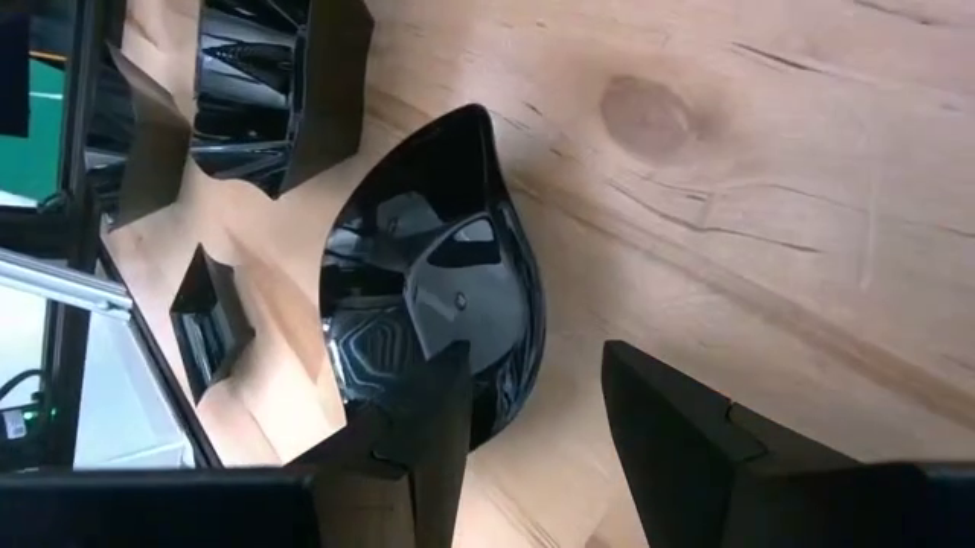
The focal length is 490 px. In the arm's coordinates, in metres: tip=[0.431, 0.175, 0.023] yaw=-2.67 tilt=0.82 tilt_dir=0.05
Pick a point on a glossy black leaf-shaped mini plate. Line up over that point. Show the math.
Glossy black leaf-shaped mini plate: at (431, 283)
Where the gripper would land: (544, 357)
Gap right in the picture: about -0.030 m
Gap up in the picture: about 0.015 m
Picture right, in the arm's axes = (cos(yaw), sin(yaw)) = (cos(-2.67), sin(-2.67)) = (-0.891, -0.454)
Picture up, in the arm's axes = (-sin(yaw), cos(yaw)) = (0.454, -0.891)
Move = gap right * picture right + gap up * picture up = -0.030 * (-0.891, -0.454) + 0.015 * (0.454, -0.891) = (0.034, 0.000) m
New position = tip + move = (0.431, 0.175) + (0.034, 0.000) = (0.465, 0.175) m
Length of the move = sqrt(0.034^2 + 0.000^2) = 0.034 m
Lined up before moving (within 0.02 m)? 0.034 >= 0.02, so no
